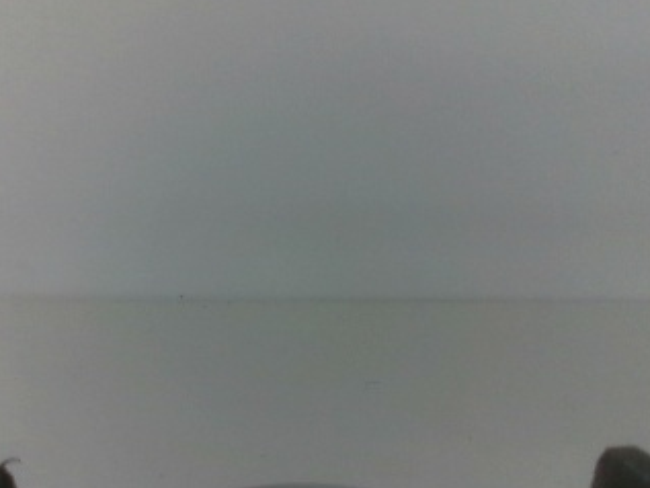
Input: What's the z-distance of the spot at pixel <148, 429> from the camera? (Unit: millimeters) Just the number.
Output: 488
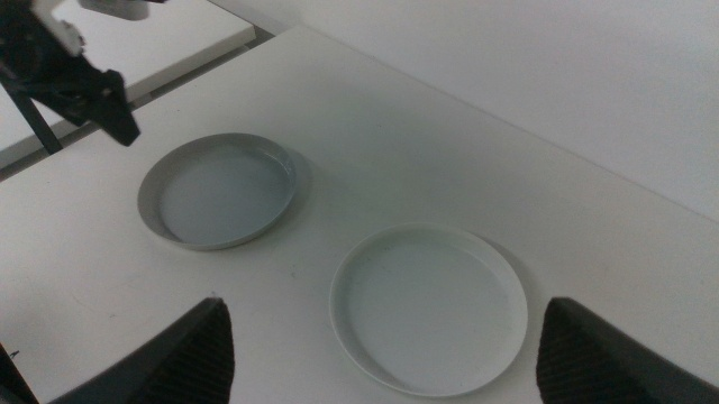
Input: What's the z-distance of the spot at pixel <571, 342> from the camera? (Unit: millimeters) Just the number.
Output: 103
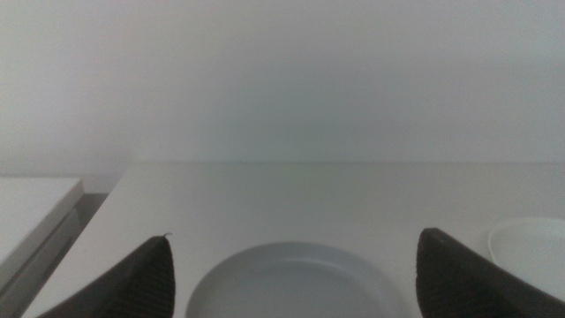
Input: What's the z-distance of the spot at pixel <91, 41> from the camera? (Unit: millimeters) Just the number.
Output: 571
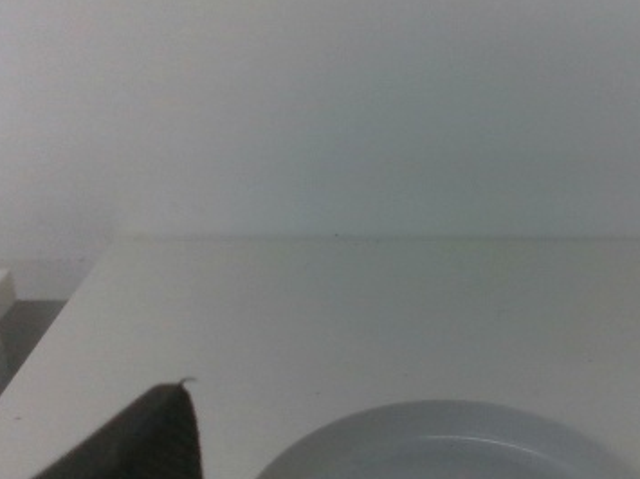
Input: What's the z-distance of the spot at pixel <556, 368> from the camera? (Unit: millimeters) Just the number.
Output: 471
